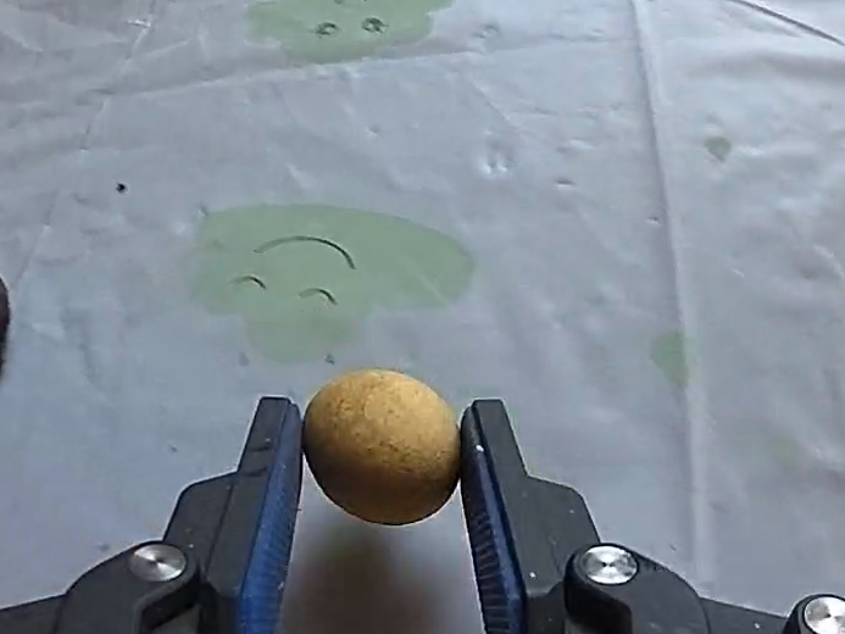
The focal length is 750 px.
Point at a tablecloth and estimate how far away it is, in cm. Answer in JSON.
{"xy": [748, 165], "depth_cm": 17.5}
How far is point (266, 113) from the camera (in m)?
0.21
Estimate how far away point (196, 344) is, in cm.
16.9
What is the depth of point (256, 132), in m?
0.21
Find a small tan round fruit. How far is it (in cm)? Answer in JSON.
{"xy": [381, 449], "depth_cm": 10.7}
